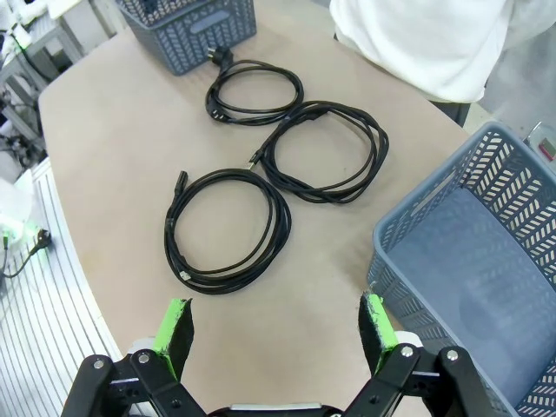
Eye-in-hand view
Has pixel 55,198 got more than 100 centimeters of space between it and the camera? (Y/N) N
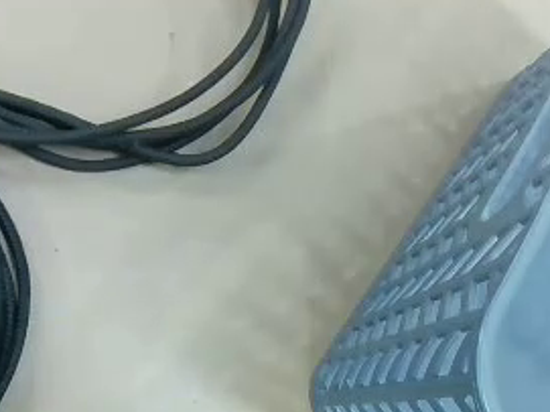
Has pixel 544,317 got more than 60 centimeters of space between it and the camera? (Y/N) N
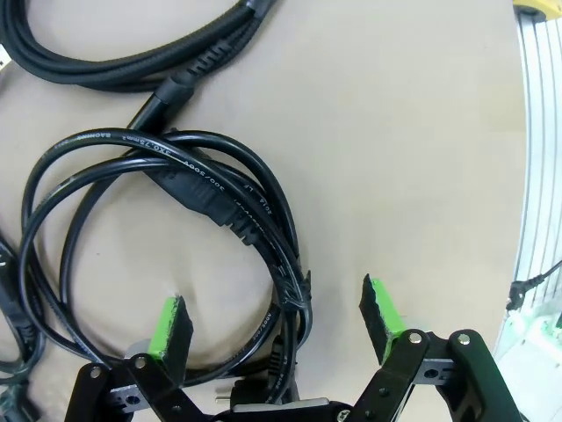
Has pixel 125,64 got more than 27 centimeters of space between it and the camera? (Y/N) N
